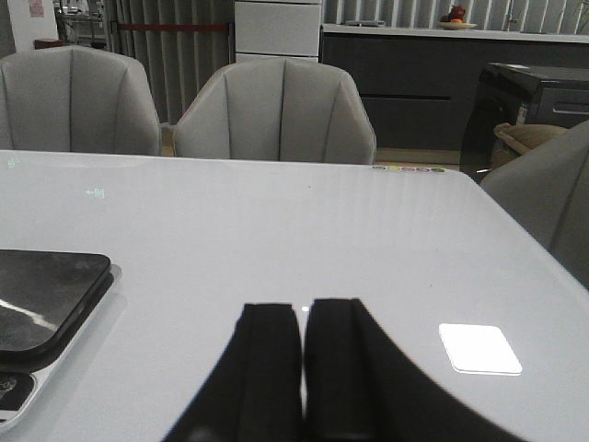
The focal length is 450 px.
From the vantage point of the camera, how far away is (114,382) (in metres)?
0.345

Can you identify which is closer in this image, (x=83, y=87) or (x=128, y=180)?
(x=128, y=180)

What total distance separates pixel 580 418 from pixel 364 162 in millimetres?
725

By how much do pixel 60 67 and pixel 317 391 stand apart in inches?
49.10

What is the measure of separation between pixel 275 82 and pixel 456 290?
2.628ft

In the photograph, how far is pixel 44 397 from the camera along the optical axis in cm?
32.8

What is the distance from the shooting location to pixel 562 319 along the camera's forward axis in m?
0.440

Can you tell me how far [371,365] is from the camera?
0.086 metres

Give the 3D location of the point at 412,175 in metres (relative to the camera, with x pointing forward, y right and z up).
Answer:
(0.823, 0.219, 0.063)

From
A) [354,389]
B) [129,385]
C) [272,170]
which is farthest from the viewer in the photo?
[272,170]

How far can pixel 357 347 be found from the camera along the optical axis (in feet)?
0.317

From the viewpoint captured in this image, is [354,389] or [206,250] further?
[206,250]

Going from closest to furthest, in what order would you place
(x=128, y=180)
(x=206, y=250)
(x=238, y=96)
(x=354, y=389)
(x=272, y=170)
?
(x=354, y=389) < (x=206, y=250) < (x=128, y=180) < (x=272, y=170) < (x=238, y=96)

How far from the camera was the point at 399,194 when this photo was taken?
732 mm

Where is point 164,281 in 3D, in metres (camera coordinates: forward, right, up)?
(0.476, -0.134, -0.074)

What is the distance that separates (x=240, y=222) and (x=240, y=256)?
94 mm

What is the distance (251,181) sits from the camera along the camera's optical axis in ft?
2.518

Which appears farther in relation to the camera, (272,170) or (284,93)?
(284,93)

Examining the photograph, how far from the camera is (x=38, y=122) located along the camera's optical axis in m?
1.114

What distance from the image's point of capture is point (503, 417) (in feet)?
1.081

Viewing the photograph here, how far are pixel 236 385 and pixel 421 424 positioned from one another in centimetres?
3.1

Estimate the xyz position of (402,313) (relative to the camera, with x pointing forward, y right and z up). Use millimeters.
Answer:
(441, 107, -100)

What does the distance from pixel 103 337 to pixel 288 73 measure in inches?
34.85
